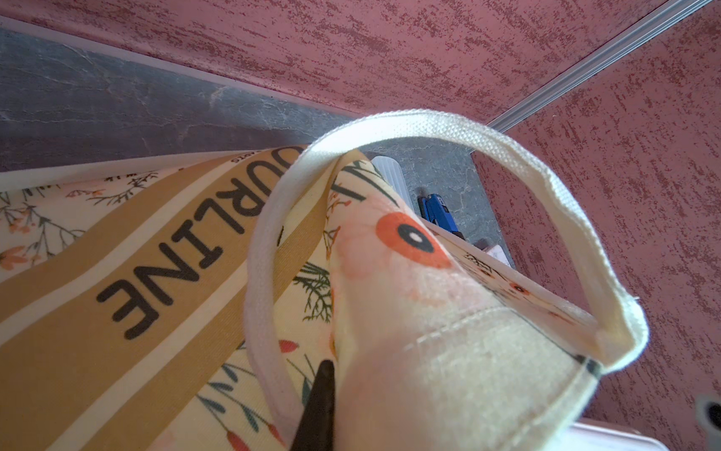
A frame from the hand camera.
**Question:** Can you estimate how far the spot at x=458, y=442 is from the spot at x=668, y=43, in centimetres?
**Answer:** 86.3 centimetres

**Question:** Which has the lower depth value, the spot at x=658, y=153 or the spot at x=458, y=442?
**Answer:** the spot at x=458, y=442

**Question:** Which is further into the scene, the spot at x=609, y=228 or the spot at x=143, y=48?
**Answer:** the spot at x=609, y=228

